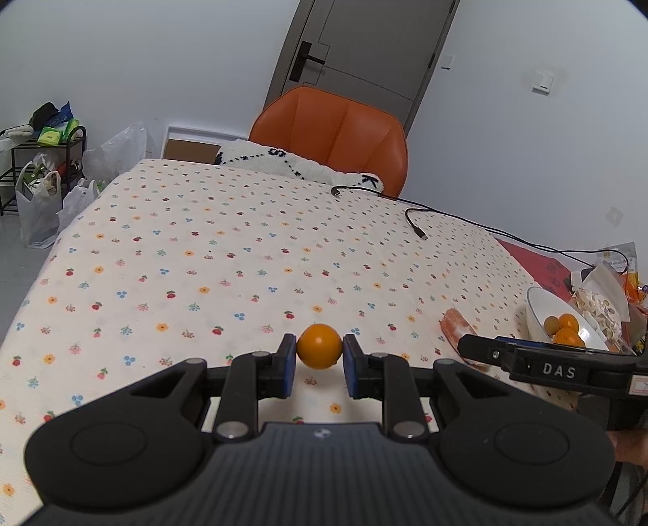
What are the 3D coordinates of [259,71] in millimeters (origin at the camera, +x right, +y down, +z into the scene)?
(-325, -1032, 1292)

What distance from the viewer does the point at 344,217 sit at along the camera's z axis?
412mm

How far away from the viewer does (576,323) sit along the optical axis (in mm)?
311

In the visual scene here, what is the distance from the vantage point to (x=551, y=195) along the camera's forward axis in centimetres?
84.7

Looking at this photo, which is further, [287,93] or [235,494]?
[287,93]

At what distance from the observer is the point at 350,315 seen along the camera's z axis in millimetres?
245

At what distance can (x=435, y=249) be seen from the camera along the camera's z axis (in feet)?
1.415

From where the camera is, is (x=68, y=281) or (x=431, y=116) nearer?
(x=68, y=281)

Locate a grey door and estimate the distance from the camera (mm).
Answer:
(365,49), 1322 mm

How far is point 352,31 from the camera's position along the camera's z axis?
1.241m

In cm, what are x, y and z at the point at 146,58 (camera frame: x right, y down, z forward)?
(-89.3, -107.9, 104.9)

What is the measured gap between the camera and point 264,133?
31.35 inches

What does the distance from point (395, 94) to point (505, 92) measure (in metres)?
0.700

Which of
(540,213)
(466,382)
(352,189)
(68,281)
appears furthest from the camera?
(540,213)

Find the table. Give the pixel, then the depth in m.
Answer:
(203, 251), 0.249 m

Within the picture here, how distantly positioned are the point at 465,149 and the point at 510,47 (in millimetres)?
619

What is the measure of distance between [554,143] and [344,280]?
112.0 centimetres

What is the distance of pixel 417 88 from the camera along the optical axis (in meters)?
1.527

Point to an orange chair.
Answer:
(332,134)

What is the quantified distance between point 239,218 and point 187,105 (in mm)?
1407
